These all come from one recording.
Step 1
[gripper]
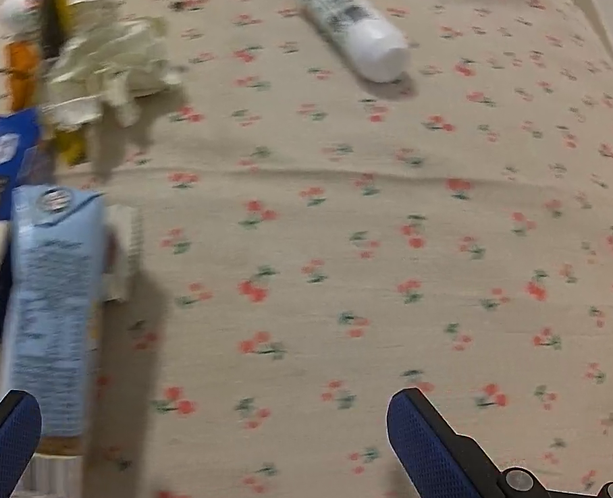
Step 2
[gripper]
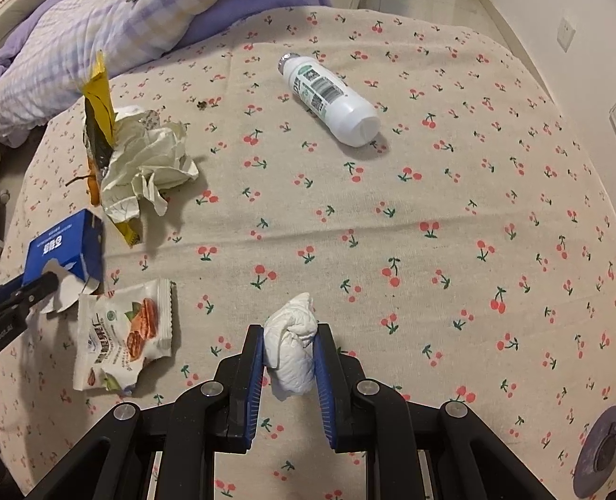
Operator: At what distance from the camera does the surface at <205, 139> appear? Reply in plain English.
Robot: Depth: 23.1 cm.
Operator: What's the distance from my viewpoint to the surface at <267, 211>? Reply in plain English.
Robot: 19.9 cm from the camera.
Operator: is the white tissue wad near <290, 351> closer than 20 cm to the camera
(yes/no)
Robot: yes
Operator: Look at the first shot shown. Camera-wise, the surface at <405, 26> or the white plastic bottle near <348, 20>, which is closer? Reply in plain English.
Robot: The white plastic bottle near <348, 20> is nearer the lens.
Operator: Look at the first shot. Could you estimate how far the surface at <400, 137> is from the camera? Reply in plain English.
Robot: Somewhere near 23.3 cm.
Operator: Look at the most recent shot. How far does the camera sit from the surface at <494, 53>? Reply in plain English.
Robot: I'd say 24.2 cm.
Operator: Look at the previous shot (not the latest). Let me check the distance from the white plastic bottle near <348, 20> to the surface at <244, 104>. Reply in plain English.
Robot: 8.5 cm
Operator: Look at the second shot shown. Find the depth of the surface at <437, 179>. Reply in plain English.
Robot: Somewhere near 19.8 cm.
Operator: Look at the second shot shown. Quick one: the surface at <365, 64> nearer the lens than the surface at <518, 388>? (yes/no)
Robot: no
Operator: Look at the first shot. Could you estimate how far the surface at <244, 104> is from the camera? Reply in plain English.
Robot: I'd estimate 23.3 cm.
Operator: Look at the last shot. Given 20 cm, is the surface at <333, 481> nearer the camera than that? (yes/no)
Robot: yes
